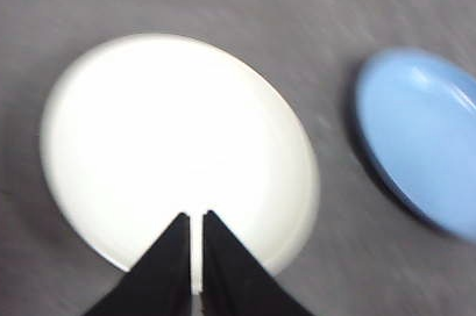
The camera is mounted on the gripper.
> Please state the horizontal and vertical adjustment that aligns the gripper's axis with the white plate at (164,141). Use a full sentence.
Move the gripper 0.026 meters to the left and 0.099 meters down.
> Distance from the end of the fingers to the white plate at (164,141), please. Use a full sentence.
Right now, the white plate at (164,141) is 0.280 meters from the gripper tips.
